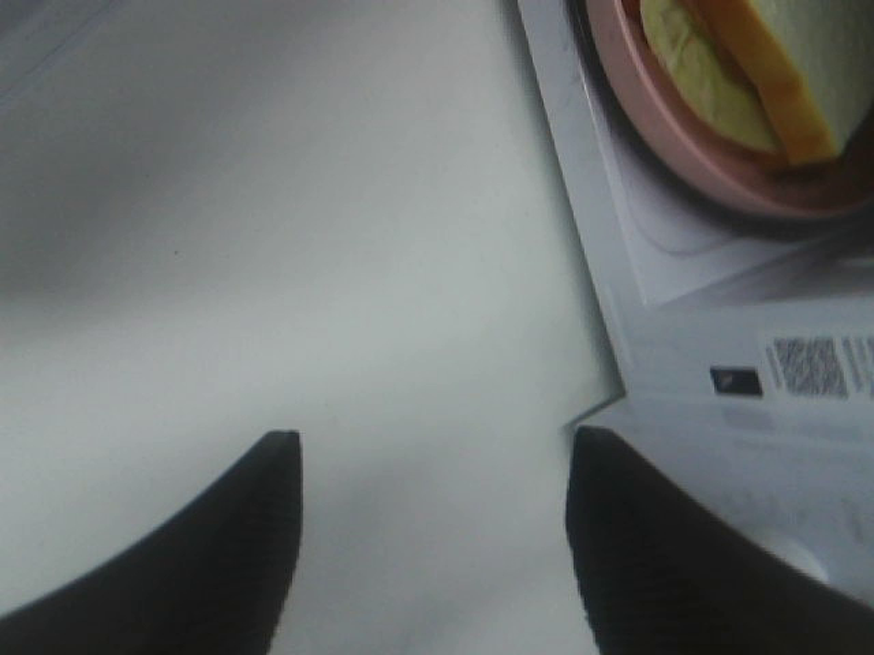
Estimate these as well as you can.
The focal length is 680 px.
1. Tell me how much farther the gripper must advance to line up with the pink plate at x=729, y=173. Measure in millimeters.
176
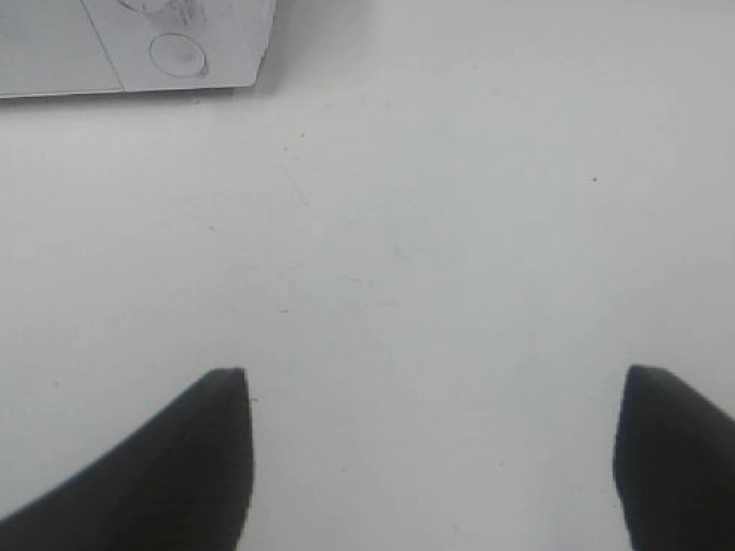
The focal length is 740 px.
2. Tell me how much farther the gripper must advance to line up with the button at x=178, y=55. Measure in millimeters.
411
